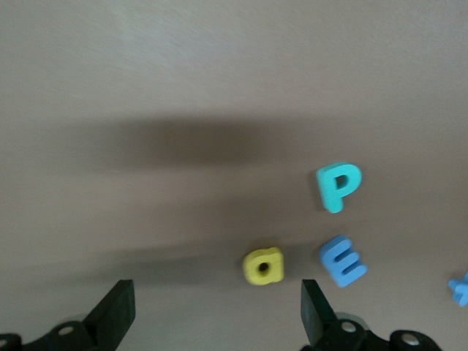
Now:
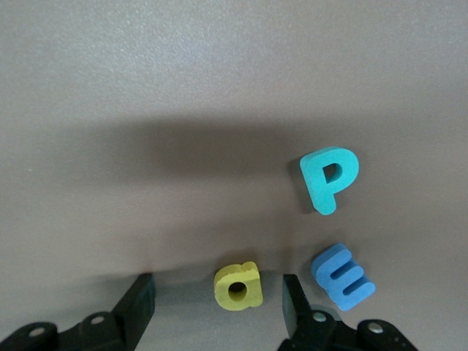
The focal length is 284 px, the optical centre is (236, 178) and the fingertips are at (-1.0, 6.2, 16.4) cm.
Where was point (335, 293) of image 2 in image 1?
[336, 273]
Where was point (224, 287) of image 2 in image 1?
[253, 266]
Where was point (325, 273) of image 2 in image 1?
[330, 258]
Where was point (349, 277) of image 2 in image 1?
[347, 261]
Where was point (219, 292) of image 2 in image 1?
[249, 271]
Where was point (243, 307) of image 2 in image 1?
[268, 282]
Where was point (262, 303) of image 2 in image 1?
[283, 278]
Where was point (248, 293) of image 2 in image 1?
[272, 271]
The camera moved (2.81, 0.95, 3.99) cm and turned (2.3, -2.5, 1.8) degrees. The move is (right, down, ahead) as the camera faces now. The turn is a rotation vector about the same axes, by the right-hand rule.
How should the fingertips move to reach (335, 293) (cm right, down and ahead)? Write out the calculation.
Same point in image 1: (336, 273)
Lens distortion: small
Corrected for the turn = (336, 273) rotated by (-2.3, 2.5, -1.8) degrees = (355, 284)
Disparity in x = 355 − 335 = 20 px
Pixels from centre = 355 − 236 = 119 px
Depth = (focal length × move right − pixels from centre × move ahead) ÷ disparity = (284 × 2.81 − 119 × 3.99) ÷ 20 = (798.04 − 474.81) ÷ 20 = 323.23 ÷ 20 = 16.2 cm
Right of the camera = (x − centre x) × depth ÷ focal length = (335 − 236) × 16.2 ÷ 284 = 5.6 cm
Down from the camera = (y − centre y) × depth ÷ focal length = (293 − 178) × 16.2 ÷ 284 = 6.6 cm
Offset = (right, down, depth) − fingertips = (5.6, 6.6, 16.2) − (-1.0, 6.2, 16.4) = (6.6, 0.4, -0.2) cm
Would the fingertips close on that exact spot? no
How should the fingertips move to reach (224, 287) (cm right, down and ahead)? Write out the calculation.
Same point in image 1: (253, 266)
Lens distortion: small
Corrected for the turn = (253, 266) rotated by (-2.3, 2.5, -1.8) degrees = (269, 278)
Disparity in x = 269 − 224 = 45 px
Pixels from centre = 269 − 236 = 33 px
Depth = (focal length × move right − pixels from centre × move ahead) ÷ disparity = (284 × 2.81 − 33 × 3.99) ÷ 45 = (798.04 − 131.67) ÷ 45 = 666.37 ÷ 45 = 14.8 cm
Right of the camera = (x − centre x) × depth ÷ focal length = (224 − 236) × 14.8 ÷ 284 = -0.6 cm
Down from the camera = (y − centre y) × depth ÷ focal length = (287 − 178) × 14.8 ÷ 284 = 5.7 cm
Offset = (right, down, depth) − fingertips = (-0.6, 5.7, 14.8) − (-1.0, 6.2, 16.4) = (0.4, -0.5, -1.6) cm
Would the fingertips close on that exact spot? yes
